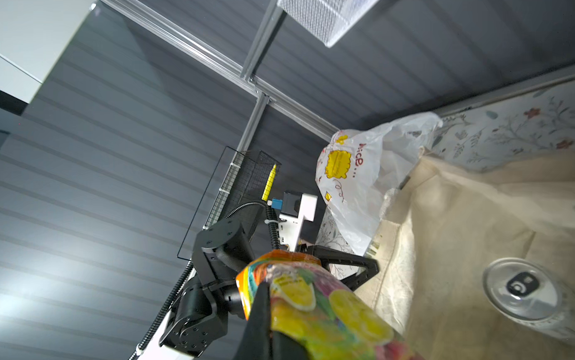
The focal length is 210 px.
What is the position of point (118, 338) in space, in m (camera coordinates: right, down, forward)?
(-0.482, 0.424, 0.576)

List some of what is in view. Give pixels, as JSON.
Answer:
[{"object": "can", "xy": [521, 289]}, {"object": "packet", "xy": [323, 309]}]

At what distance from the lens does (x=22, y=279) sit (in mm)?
495

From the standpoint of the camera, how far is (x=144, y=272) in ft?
1.987

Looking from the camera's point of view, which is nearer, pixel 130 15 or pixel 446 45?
pixel 446 45

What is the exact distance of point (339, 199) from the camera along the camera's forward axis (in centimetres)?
52.0

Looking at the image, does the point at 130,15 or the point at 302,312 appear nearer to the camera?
the point at 302,312

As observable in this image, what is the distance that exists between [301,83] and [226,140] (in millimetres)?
309

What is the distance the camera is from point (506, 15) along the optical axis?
0.354 m

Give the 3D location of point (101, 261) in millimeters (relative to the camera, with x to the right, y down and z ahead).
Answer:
(-528, 217, 564)

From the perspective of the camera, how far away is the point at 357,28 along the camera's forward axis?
0.449m

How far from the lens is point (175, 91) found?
64.9 cm

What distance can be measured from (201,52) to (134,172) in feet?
1.378

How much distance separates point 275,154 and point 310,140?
0.536 ft

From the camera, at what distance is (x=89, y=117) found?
1.826ft

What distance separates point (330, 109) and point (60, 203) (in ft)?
2.806

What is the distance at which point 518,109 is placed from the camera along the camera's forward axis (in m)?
0.410

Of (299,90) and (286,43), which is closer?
(286,43)
